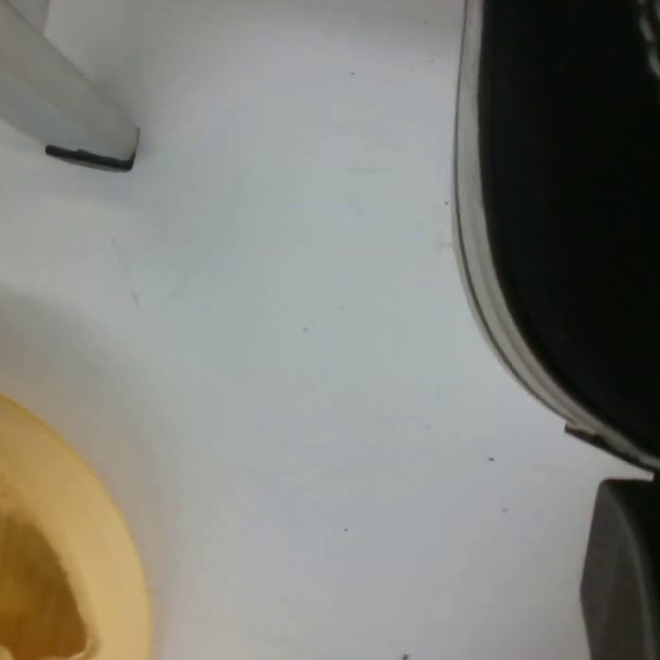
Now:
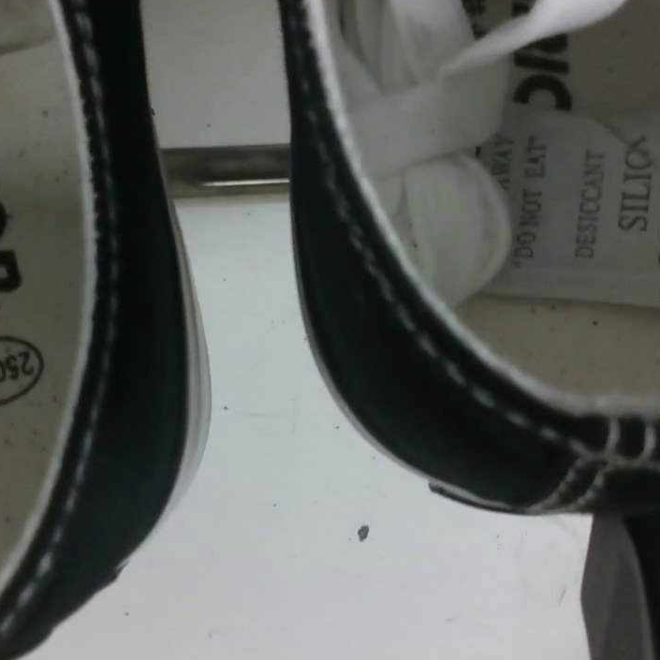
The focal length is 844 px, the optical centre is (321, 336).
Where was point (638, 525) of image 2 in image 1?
on the gripper
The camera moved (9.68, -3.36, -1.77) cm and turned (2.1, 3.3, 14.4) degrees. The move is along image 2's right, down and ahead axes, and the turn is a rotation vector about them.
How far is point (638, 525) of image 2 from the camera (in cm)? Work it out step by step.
Match in image 1: it moves with the camera, so can't triangulate
Depth ≈ 10.0 cm
